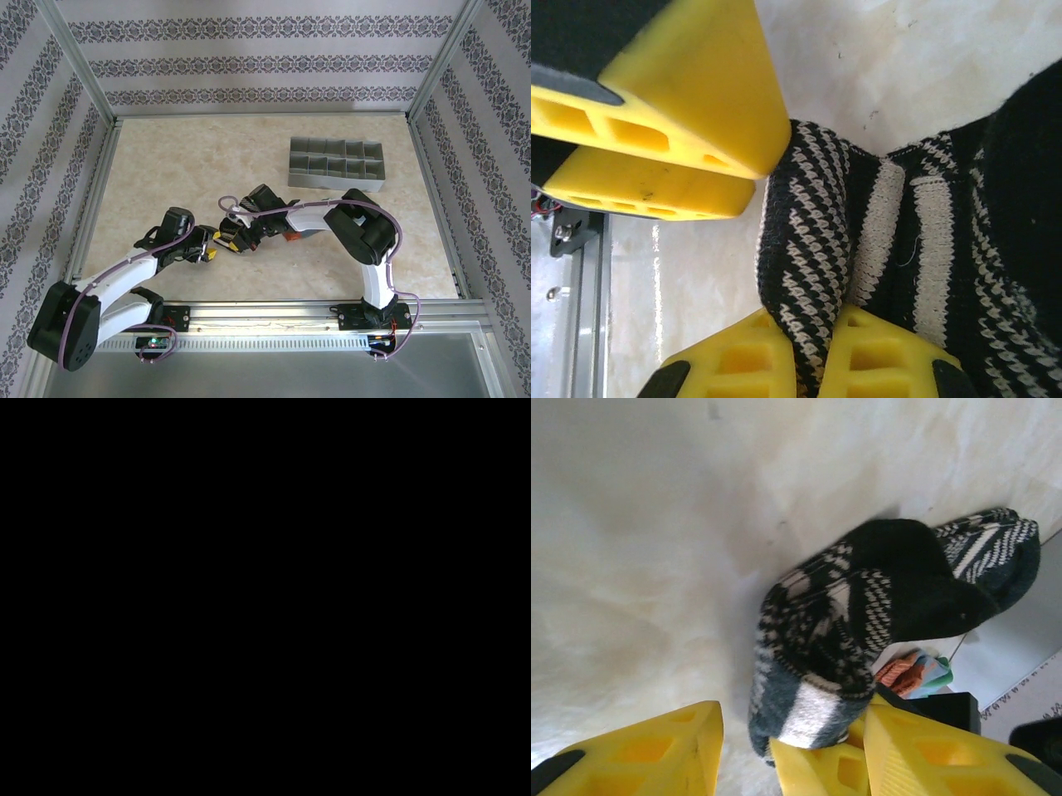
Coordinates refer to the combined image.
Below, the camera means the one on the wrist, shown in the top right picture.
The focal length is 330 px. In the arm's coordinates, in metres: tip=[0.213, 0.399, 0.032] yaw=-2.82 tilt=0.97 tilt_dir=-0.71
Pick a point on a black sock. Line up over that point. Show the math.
Black sock: at (929, 249)
Going straight down, the gripper lands at: (839, 324)
Offset right in the picture: about 0.035 m
Offset up in the picture: about 0.020 m
Picture right, in the arm's axes = (cos(yaw), sin(yaw)) = (cos(-2.82), sin(-2.82)) = (-0.949, -0.316)
Picture up, in the arm's axes = (-sin(yaw), cos(yaw)) = (0.316, -0.949)
Move = offset right * picture right + offset up * picture up = 0.035 * (-0.949, -0.316) + 0.020 * (0.316, -0.949) = (-0.027, -0.030) m
Goal = tip + move = (0.213, 0.399) + (-0.027, -0.030) = (0.186, 0.369) m
Distance to move = sqrt((-0.027)^2 + (-0.030)^2) = 0.040 m
Lined up before moving (within 0.02 m)? 0.040 >= 0.02, so no
